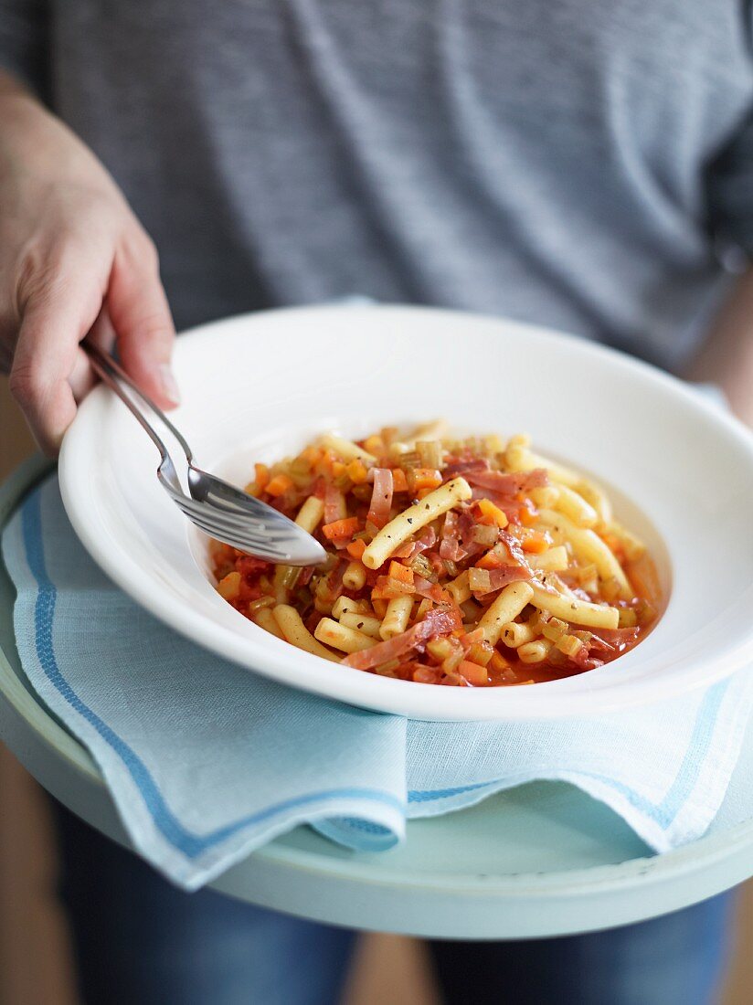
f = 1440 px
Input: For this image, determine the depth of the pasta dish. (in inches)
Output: About 22.4 inches
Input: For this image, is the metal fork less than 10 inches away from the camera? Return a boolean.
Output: False
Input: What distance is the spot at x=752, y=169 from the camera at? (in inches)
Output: About 31.2 inches
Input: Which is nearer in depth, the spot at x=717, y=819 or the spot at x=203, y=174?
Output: The spot at x=717, y=819
